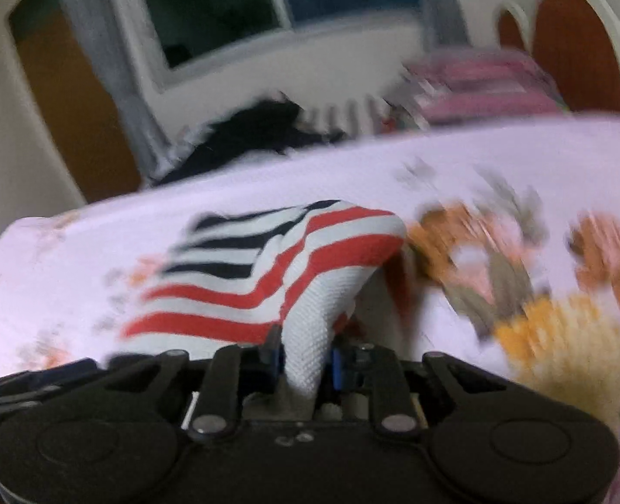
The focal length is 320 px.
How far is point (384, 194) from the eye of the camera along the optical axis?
1.161ft

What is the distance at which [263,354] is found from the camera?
0.321 feet

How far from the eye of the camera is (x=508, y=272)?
8.91 inches

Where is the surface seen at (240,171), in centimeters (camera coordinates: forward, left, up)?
(50.8, 11.2, 13.1)

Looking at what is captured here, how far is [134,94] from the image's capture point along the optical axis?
1.63m

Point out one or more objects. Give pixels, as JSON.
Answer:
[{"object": "striped garment", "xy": [269, 273]}]

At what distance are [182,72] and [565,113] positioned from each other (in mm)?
1948

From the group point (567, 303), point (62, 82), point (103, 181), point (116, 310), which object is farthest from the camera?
point (103, 181)

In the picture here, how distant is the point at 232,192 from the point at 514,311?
1.294ft

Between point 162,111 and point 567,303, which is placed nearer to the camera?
point 567,303

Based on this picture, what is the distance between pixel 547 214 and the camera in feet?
0.82

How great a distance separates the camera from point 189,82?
5.518 ft

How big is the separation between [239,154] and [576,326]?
1.13 m

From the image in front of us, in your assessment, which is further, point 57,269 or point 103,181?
point 103,181

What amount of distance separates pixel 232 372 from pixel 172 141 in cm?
218.0

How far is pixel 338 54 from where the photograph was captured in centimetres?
151.6

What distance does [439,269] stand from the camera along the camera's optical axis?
254mm

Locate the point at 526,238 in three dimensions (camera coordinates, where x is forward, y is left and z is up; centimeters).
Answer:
(24.3, -19.5, 1.3)
